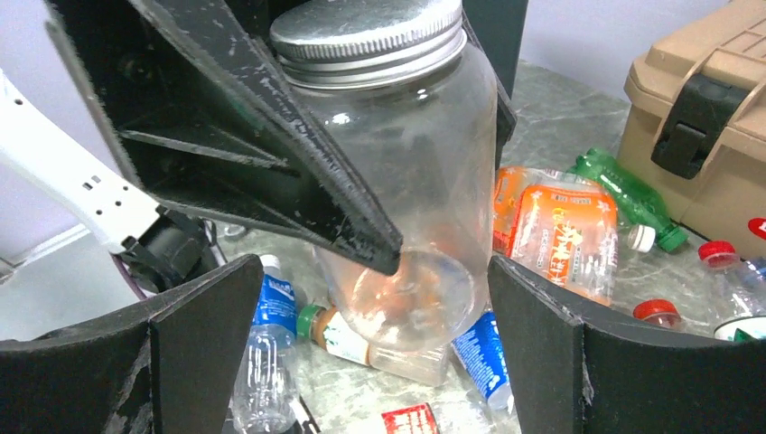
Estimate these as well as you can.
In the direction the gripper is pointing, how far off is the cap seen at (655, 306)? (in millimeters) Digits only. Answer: 105
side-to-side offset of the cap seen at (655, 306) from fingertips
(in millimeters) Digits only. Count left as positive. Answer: -278
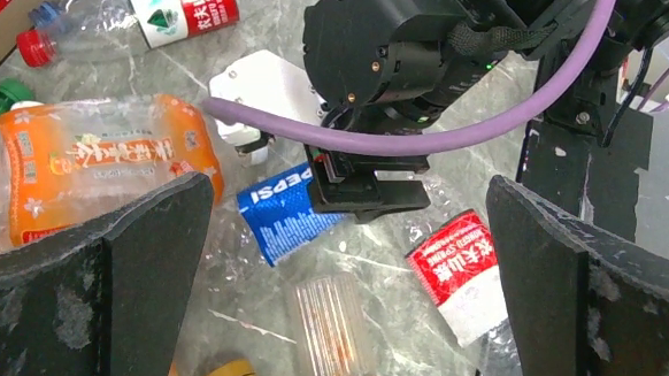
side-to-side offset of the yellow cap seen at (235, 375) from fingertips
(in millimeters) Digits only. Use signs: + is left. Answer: +86
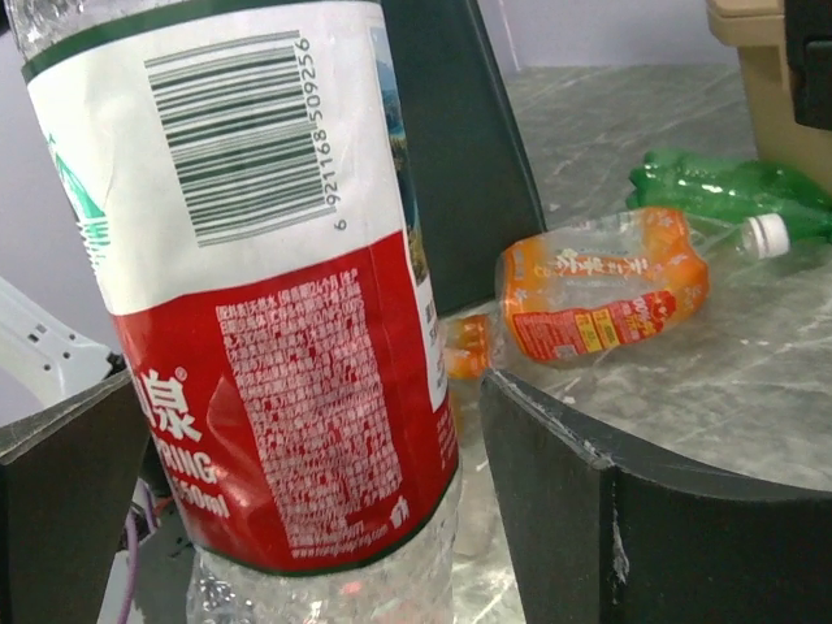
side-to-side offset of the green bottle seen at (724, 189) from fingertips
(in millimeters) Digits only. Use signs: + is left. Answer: -297
